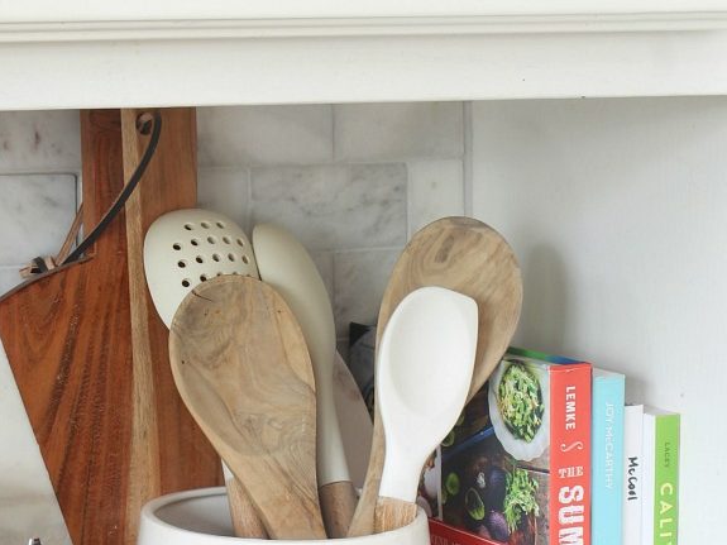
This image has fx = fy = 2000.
> Ignore everything else; how wide is the white silicone spoon at (180, 275), in centimetres? Digits only.
5.8
> Ignore everything else; how wide is the wooden spoon at (467, 276), in centimetres? Digits only.
7.0
> What's the depth to the wooden spoon at (467, 276), in centimetres? Digits only.
105.9
> what is distance between the white silicone spoon at (180, 275) and the white spatula at (321, 353)
Measure in centimetres. Digits only.
8.7
